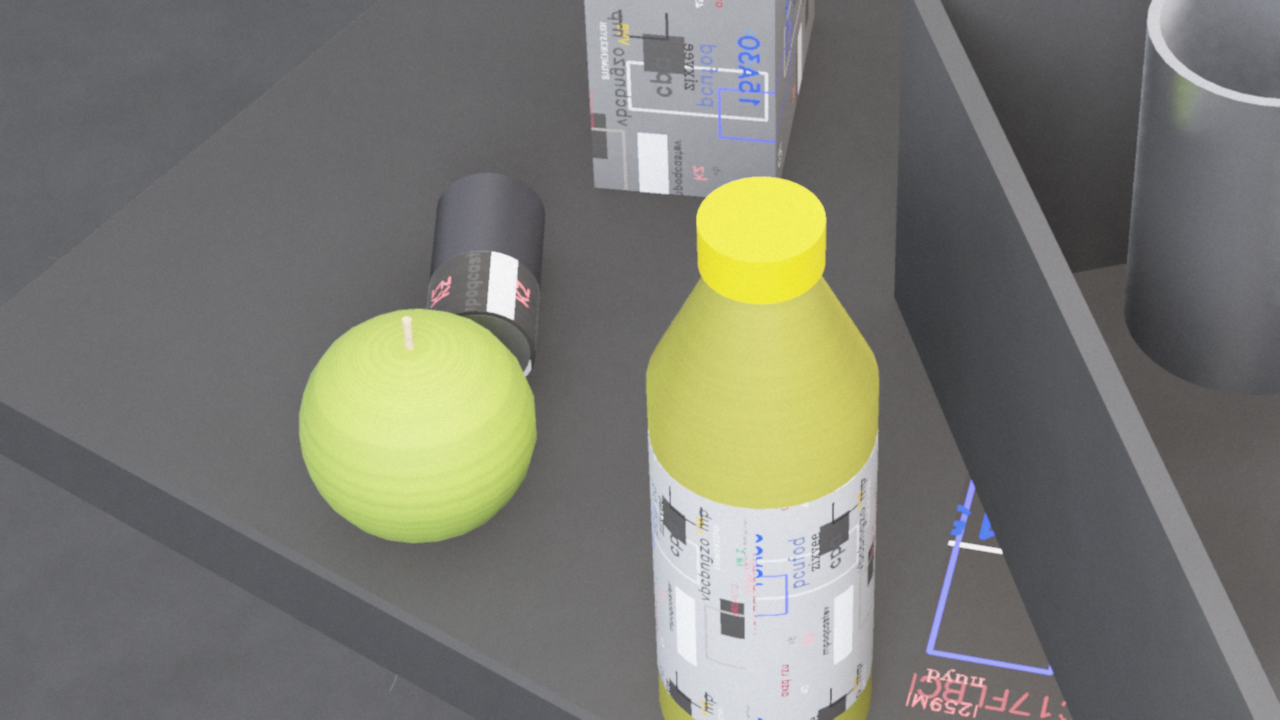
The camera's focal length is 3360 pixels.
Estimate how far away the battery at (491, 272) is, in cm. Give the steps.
Physical span ≈ 3.3 cm
Endpoints: (430, 269), (540, 276)
Apparent span = √((540 - 430)² + (276 - 269)²) = 110 px
Depth = focal length × physical span / apparent span = 3360 × 3.3 / 110 = 100.8 cm
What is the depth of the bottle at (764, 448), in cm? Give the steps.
Physical span ≈ 5.6 cm
Endpoints: (649, 448), (877, 448)
Apparent span = 877 - 649 = 228 px
Depth = focal length × physical span / apparent span = 3360 × 5.6 / 228 = 82.5 cm
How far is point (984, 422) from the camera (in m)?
0.927
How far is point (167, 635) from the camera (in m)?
2.003
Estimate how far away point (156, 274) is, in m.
1.029
